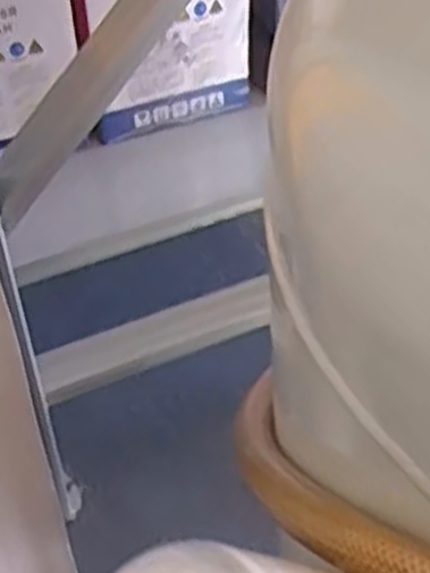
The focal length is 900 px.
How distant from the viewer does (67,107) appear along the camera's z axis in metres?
0.682

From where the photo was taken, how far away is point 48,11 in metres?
0.847

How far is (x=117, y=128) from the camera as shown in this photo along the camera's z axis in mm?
963

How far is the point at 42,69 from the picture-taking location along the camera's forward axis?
2.925 feet

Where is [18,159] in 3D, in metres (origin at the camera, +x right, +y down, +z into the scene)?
(-0.154, -0.100, 0.703)

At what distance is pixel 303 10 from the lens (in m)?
0.252

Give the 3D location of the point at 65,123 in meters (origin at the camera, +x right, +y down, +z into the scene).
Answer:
(-0.114, -0.125, 0.684)

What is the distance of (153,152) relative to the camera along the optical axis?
100.7 centimetres

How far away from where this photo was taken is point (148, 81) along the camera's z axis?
0.942m

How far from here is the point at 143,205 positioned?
1.048 m

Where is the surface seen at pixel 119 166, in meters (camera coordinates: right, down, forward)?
(-0.106, -0.134, 1.000)

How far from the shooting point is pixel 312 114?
242mm
